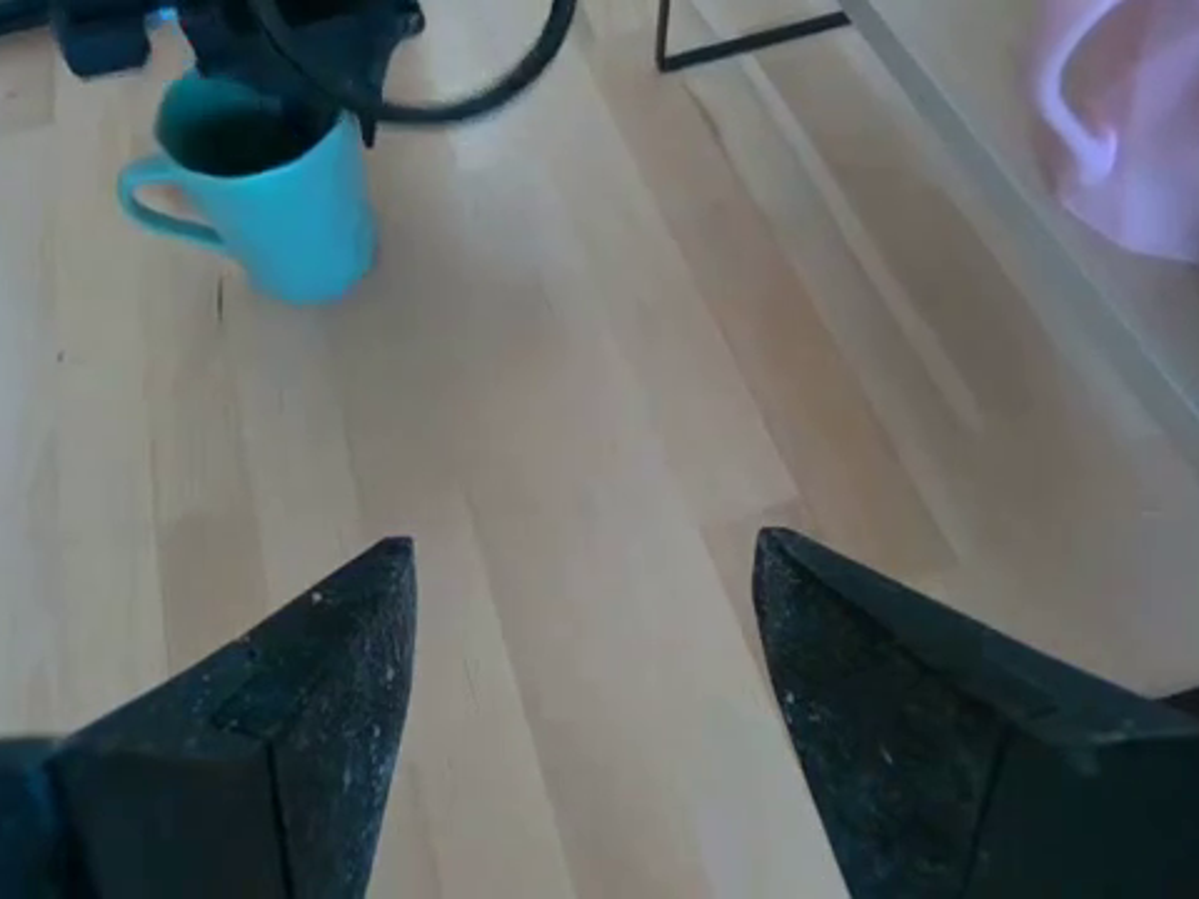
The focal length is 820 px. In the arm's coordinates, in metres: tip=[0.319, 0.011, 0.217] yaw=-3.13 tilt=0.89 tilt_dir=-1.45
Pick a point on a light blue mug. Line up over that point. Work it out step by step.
Light blue mug: at (310, 253)
Spot straight below the gripper: (609, 801)
Error right in the picture: about -0.127 m
Error up in the picture: about 0.242 m
Picture right, in the arm's axes = (cos(yaw), sin(yaw)) = (cos(-3.13), sin(-3.13)) = (-1.000, -0.012)
Picture up, in the arm's axes = (-sin(yaw), cos(yaw)) = (0.012, -1.000)
Move = error right * picture right + error up * picture up = -0.127 * (-1.000, -0.012) + 0.242 * (0.012, -1.000) = (0.130, -0.240) m
Target = tip + move = (0.319, 0.011) + (0.130, -0.240) = (0.449, -0.229) m
Length of the move = sqrt(0.130^2 + (-0.240)^2) = 0.273 m
Lined up already (within 0.02 m)? 0.273 >= 0.02, so no
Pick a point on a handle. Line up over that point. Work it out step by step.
Handle: at (178, 228)
Spot straight below the gripper: (609, 801)
Error right in the picture: about -0.208 m
Error up in the picture: about 0.278 m
Picture right, in the arm's axes = (cos(yaw), sin(yaw)) = (cos(-3.13), sin(-3.13)) = (-1.000, -0.012)
Picture up, in the arm's axes = (-sin(yaw), cos(yaw)) = (0.012, -1.000)
Move = error right * picture right + error up * picture up = -0.208 * (-1.000, -0.012) + 0.278 * (0.012, -1.000) = (0.211, -0.276) m
Target = tip + move = (0.319, 0.011) + (0.211, -0.276) = (0.530, -0.265) m
Length of the move = sqrt(0.211^2 + (-0.276)^2) = 0.347 m
Lined up already (within 0.02 m)? 0.347 >= 0.02, so no
